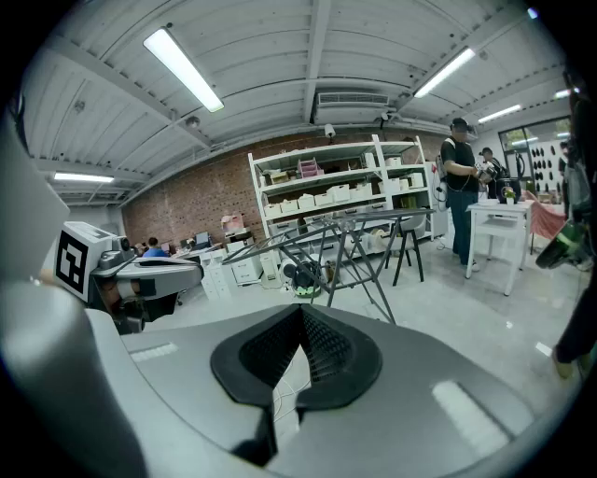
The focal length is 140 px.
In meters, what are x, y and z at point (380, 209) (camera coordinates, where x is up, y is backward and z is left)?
(0.398, -1.929, -1.176)

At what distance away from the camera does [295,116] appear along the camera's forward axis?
2.252 m

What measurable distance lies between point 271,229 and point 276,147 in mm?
1644

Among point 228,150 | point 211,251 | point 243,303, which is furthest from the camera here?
point 228,150

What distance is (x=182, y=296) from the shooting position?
2.091 metres

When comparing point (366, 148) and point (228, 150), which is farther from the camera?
point (228, 150)

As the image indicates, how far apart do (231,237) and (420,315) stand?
2.729 metres

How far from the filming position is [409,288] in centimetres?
122.1

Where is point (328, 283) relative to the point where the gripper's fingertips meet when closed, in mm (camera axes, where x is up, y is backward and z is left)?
(-568, -1689, -372)

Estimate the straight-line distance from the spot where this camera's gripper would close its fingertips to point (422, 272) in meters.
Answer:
1.758

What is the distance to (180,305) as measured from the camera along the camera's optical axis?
1766mm

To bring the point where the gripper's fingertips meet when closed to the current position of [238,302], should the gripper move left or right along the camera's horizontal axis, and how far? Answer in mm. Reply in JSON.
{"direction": "left", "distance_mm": 845}

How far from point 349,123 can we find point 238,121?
6.811 ft

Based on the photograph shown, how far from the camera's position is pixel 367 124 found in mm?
2223

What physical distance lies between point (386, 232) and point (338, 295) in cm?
117.6

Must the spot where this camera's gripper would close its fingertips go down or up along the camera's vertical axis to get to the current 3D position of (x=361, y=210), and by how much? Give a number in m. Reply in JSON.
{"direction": "up", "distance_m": 0.427}

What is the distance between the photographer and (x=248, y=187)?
2512 mm

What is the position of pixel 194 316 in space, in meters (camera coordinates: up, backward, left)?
(-1.073, -1.465, 1.418)

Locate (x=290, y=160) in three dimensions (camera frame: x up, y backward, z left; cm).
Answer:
(120.1, -206.6, 16.6)

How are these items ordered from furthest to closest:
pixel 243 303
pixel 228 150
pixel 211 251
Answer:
pixel 228 150, pixel 211 251, pixel 243 303

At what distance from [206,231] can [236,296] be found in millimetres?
1573

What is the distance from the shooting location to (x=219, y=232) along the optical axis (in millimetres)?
2617

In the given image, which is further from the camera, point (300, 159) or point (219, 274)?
point (300, 159)

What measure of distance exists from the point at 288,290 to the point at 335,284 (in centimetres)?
124.4

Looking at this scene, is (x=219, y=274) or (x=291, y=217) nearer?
(x=219, y=274)

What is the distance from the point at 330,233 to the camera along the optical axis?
79.03 inches

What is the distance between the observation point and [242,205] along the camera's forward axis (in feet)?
8.414
